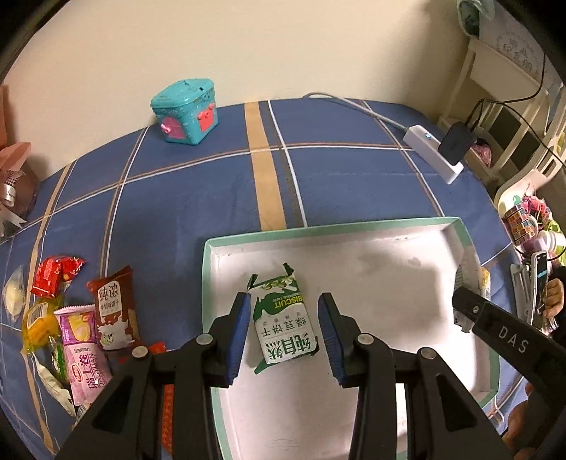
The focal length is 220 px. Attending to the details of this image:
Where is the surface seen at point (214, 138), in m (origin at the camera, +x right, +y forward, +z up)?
(-0.099, 0.281, 0.152)

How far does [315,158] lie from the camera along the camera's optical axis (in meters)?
0.262

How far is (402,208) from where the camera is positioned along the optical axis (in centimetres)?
23.3

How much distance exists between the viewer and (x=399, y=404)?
0.138m

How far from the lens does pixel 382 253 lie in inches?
8.05

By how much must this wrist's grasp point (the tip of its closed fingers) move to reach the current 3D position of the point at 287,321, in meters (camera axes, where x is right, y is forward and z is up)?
(0.004, 0.020, -0.022)

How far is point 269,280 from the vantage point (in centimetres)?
17.2

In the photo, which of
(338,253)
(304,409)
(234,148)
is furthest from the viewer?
(234,148)

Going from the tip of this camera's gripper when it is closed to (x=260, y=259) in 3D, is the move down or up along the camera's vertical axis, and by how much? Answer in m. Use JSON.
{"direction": "up", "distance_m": 0.020}

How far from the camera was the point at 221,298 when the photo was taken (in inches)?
7.08

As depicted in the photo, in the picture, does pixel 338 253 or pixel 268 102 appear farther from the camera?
pixel 268 102

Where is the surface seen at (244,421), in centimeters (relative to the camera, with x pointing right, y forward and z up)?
(-3.1, 13.2, -14.8)

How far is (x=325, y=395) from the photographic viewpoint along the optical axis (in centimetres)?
14.5

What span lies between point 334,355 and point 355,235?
0.144 meters

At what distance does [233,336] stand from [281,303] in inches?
3.16

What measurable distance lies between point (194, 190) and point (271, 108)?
210mm

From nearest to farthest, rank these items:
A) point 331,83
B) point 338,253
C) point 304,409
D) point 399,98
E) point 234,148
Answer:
point 304,409 → point 338,253 → point 234,148 → point 331,83 → point 399,98

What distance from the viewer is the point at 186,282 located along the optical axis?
0.186 m

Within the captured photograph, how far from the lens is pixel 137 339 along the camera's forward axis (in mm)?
151

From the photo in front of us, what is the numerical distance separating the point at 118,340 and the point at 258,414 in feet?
0.444

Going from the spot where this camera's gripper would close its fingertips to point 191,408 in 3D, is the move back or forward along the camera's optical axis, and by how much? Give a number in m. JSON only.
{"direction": "back", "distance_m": 0.088}

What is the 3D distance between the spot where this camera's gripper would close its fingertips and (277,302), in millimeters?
27

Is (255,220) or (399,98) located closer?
(255,220)

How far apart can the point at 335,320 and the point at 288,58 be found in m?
0.396

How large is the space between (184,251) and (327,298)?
0.513 ft

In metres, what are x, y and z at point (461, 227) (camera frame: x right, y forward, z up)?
(0.216, 0.194, 0.018)

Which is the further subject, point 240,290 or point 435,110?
point 435,110
